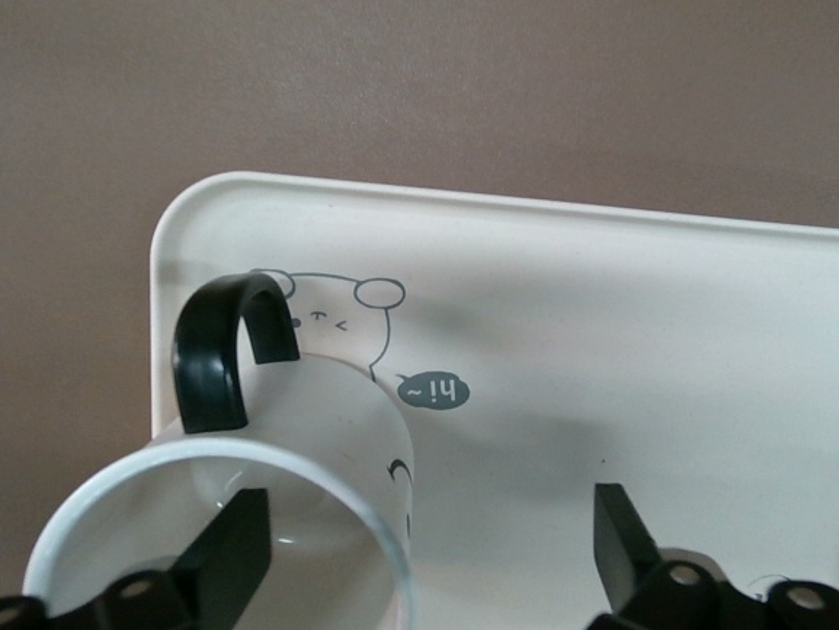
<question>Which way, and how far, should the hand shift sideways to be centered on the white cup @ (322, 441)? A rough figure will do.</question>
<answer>Something like 3 centimeters left.</answer>
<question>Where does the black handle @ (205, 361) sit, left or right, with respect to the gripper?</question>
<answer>Left, that's it.</answer>
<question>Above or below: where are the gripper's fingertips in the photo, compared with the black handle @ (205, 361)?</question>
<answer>In the photo, the gripper's fingertips are below the black handle @ (205, 361).</answer>
